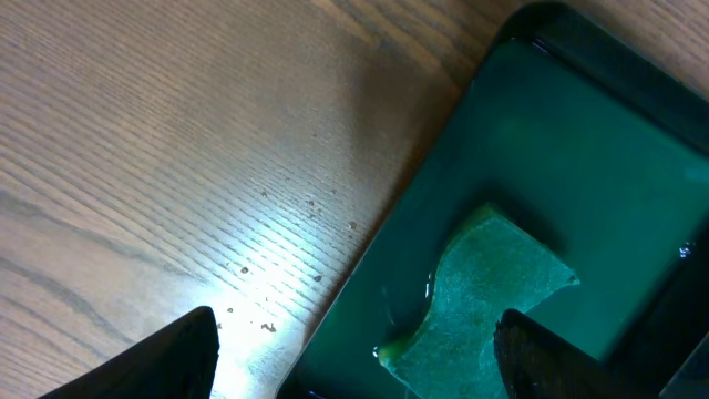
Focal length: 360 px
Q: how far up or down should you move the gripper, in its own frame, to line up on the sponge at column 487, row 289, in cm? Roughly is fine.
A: down 6
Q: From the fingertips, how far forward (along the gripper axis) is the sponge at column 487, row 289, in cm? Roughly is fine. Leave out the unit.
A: 9
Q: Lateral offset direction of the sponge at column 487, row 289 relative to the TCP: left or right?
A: right
